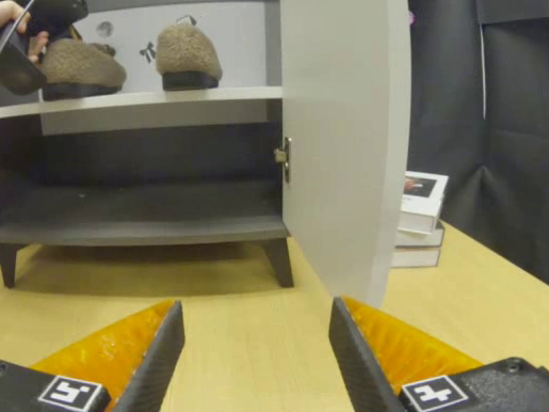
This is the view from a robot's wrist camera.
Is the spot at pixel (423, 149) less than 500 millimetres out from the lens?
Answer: No.
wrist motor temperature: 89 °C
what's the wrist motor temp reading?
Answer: 89 °C
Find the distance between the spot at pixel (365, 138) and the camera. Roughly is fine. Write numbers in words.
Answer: Two hundred eighteen millimetres.
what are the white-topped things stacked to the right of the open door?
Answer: It's a stack of books.
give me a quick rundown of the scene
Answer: A small grey cabinet on dark legs stands on a light wood surface with its door open and fuzzy brown footwear on its upper shelf. Some books are stacked to the right of the door, with dark sheeting behind. The gripper's orange and black fingers are at the bottom, and part of a hand with a black device is at the upper left.
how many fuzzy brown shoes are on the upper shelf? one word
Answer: Two
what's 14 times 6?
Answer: 14 times 6 is 84.
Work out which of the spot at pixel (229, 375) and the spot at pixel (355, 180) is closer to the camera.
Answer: The spot at pixel (355, 180).
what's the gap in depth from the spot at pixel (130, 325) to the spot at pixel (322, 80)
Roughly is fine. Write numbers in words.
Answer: One hundred forty-six millimetres.
